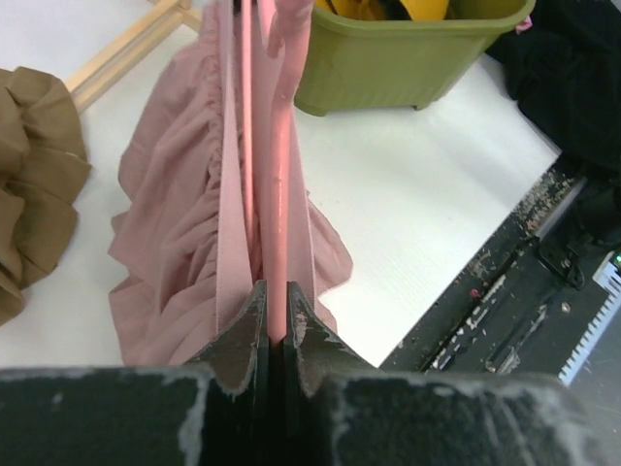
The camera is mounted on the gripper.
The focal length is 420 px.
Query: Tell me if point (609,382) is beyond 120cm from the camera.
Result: no
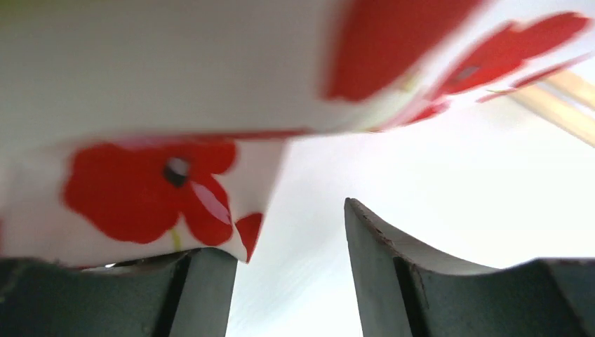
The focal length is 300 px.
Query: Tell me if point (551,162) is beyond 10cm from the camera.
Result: yes
